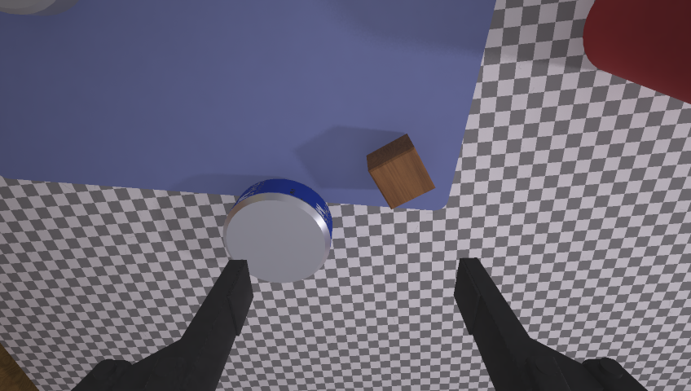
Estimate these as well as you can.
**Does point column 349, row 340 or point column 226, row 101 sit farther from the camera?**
point column 349, row 340

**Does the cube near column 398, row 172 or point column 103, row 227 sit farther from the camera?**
point column 103, row 227

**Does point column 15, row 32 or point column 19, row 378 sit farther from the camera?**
point column 19, row 378

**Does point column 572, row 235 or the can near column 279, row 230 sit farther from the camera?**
point column 572, row 235

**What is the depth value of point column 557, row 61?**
22.7 centimetres

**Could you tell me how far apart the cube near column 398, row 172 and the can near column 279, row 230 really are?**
10.0 centimetres

